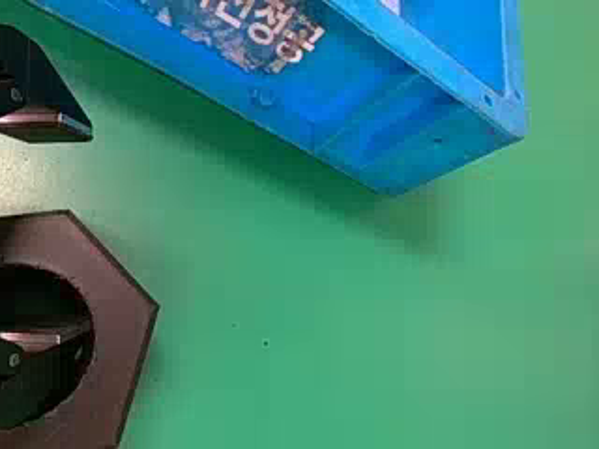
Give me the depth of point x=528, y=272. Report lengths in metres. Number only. 0.383
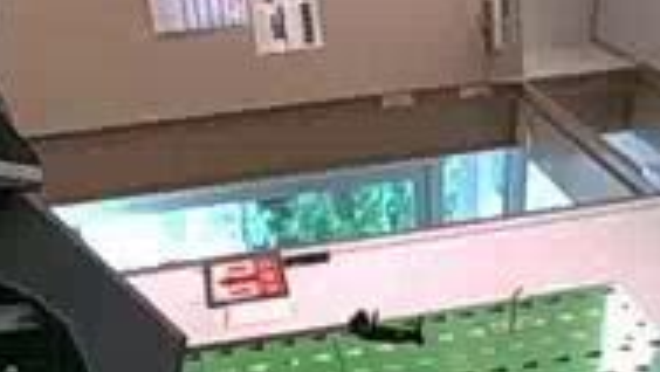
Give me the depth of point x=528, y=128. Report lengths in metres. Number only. 2.755
